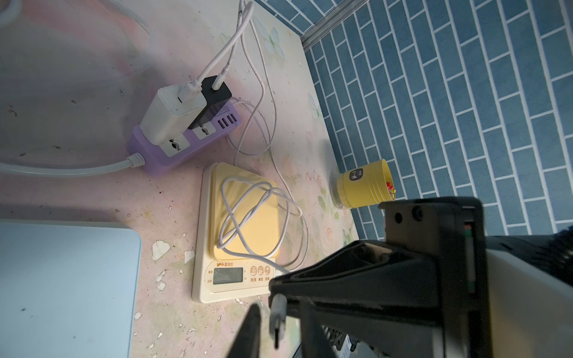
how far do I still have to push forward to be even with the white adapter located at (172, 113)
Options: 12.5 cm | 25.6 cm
12.5 cm
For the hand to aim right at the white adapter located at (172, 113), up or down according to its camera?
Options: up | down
up
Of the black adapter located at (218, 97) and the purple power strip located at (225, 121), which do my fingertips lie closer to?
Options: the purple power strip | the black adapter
the black adapter
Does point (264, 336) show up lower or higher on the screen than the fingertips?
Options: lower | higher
lower
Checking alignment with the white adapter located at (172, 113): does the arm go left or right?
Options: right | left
left
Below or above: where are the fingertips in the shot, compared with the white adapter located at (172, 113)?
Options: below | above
below
